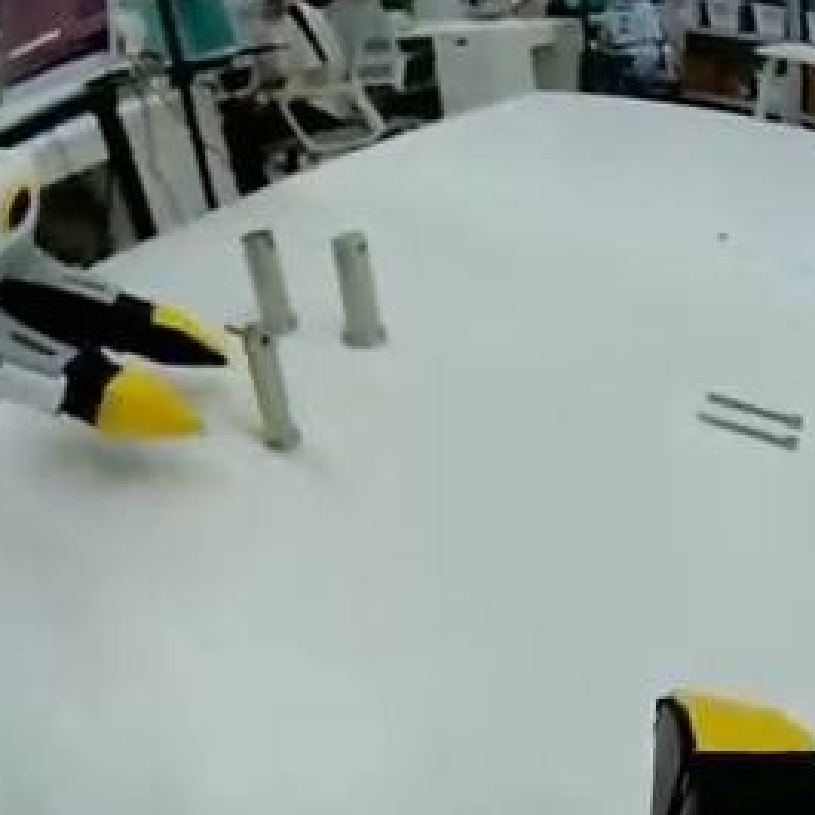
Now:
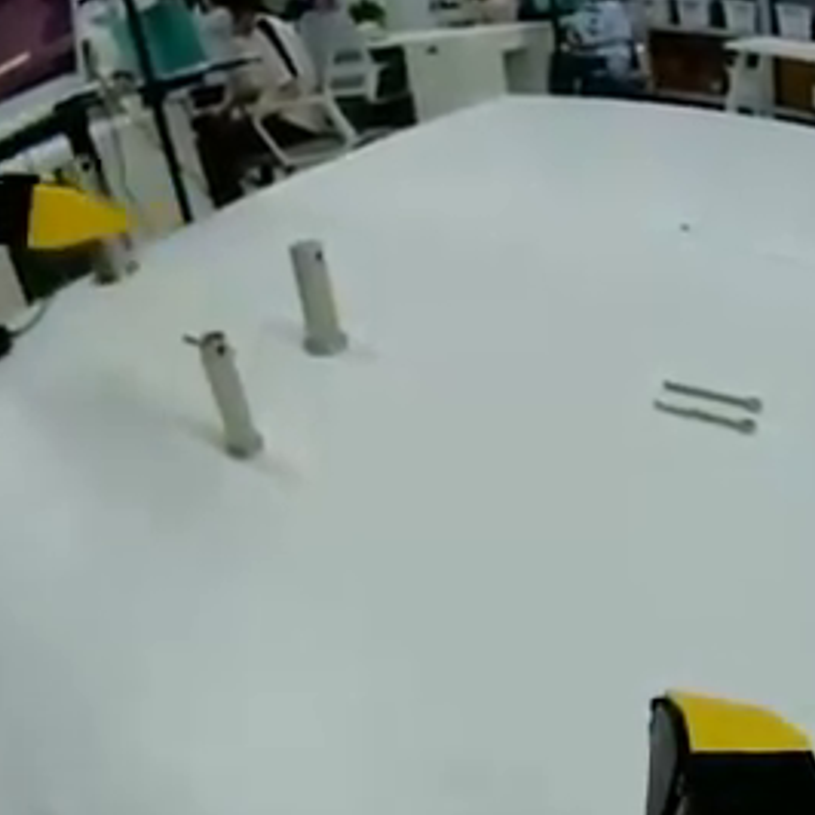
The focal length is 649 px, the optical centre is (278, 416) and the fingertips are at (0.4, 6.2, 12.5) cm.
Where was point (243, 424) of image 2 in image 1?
[282, 418]
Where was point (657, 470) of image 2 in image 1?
[697, 484]
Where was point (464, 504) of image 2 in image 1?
[505, 509]
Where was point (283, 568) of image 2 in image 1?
[320, 569]
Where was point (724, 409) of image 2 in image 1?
[766, 424]
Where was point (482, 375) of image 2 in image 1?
[523, 377]
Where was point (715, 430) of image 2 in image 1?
[755, 445]
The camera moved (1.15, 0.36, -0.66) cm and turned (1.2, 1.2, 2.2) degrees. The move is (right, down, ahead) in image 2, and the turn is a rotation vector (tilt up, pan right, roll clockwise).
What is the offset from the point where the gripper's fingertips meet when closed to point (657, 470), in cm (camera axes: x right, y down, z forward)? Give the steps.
In image 1: (697, 484)
Lens distortion: too large to triangulate
Depth ≈ 23.9 cm
Right of the camera ≈ 15.9 cm
Down from the camera ≈ 2.3 cm
From the fingertips = (right, down, depth) - fingertips = (15.9, 2.3, 23.9) - (0.4, 6.2, 12.5) = (15.5, -3.9, 11.4) cm
Would closing now pinch that exact spot? no
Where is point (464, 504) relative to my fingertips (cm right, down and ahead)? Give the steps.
In image 1: (505, 509)
Lens distortion: too large to triangulate
Depth ≈ 25.6 cm
Right of the camera ≈ 7.6 cm
Down from the camera ≈ 3.6 cm
From the fingertips = (right, down, depth) - fingertips = (7.6, 3.6, 25.6) - (0.4, 6.2, 12.5) = (7.2, -2.6, 13.1) cm
Would closing now pinch that exact spot? no
